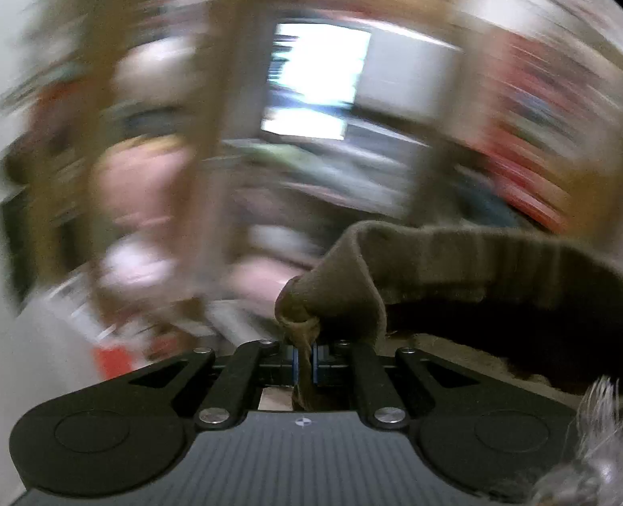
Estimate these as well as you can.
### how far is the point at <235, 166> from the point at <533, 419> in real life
41.7 centimetres

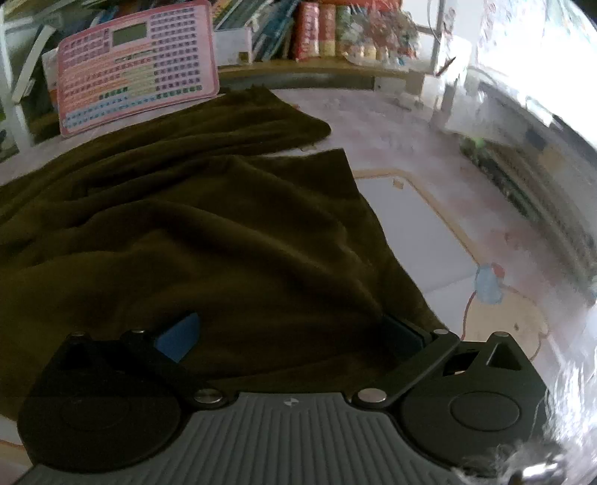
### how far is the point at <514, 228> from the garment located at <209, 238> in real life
29.0 centimetres

